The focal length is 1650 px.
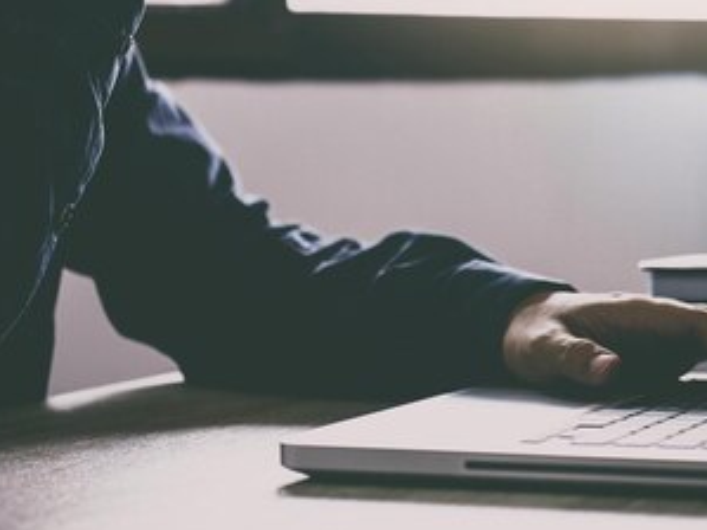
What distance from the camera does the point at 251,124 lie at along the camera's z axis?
7.16 ft

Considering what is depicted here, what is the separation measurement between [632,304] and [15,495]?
1.48ft

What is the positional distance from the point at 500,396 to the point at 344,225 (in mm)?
1204

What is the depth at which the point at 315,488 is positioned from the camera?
79 centimetres

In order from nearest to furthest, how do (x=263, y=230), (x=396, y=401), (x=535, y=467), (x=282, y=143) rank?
(x=535, y=467)
(x=396, y=401)
(x=263, y=230)
(x=282, y=143)

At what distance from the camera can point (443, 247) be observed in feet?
4.26

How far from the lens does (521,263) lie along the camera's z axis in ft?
7.45

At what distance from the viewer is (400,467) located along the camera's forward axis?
2.59ft

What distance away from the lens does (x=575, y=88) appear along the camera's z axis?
2.27m

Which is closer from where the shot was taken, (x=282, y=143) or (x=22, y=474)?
(x=22, y=474)

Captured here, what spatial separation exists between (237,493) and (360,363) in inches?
17.0

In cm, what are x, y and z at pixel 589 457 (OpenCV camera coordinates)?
(11, 9, 75)

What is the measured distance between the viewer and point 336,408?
44.3 inches

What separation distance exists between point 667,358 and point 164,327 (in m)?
0.48

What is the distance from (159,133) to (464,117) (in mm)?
887

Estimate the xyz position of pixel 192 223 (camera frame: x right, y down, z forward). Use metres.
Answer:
(-0.14, -0.03, 1.40)

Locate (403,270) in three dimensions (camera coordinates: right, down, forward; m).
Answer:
(0.04, 0.00, 1.28)

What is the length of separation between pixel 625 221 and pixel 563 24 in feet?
0.94

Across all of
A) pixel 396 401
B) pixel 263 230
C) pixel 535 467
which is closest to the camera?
pixel 535 467

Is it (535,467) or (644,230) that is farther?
(644,230)

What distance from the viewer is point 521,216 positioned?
7.45ft

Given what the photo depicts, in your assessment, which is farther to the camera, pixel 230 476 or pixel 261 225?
pixel 261 225

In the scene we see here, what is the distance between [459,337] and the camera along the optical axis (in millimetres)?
1161
